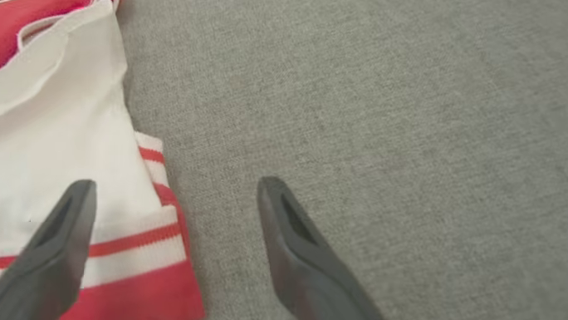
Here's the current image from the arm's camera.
ok so the surface at <409, 300> and the surface at <308, 9>, which one is further away from the camera in this shot
Probably the surface at <308, 9>.

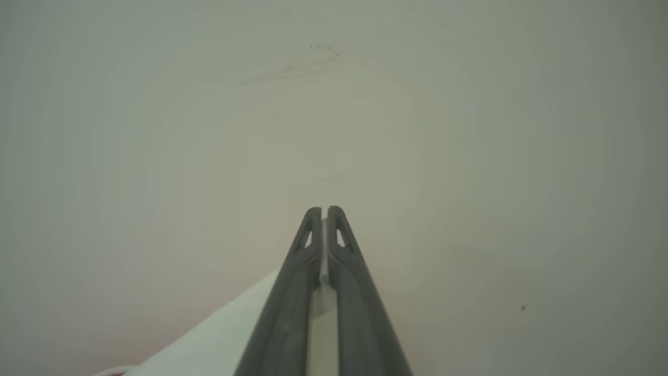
ok so the surface at <426, 343> and the surface at <545, 81>, which one is further away from the camera in this shot
Probably the surface at <426, 343>.

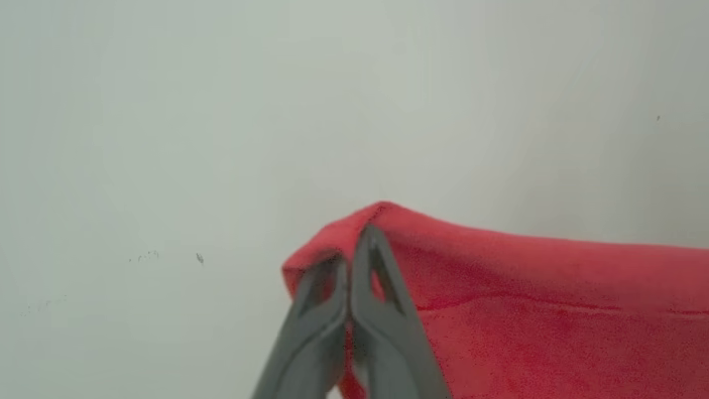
ok so the surface at <40, 88> and the surface at <229, 382>, which one is further away from the camera in this shot
Probably the surface at <229, 382>.

